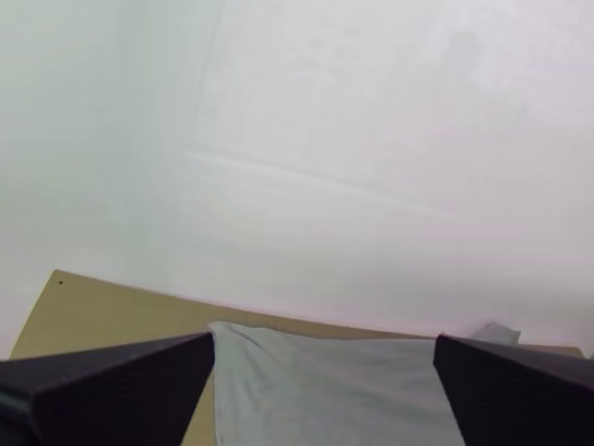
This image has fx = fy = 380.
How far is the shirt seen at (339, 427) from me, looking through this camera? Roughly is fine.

About 18 inches.

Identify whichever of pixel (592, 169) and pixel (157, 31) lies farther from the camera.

Probably pixel (592, 169).

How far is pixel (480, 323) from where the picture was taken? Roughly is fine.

The camera is 28 inches from pixel (480, 323).

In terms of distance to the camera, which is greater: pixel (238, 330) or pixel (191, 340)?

Pixel (238, 330) is farther.

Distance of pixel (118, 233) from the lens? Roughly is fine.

20 inches or so.

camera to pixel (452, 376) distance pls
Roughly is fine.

Around 4 inches.

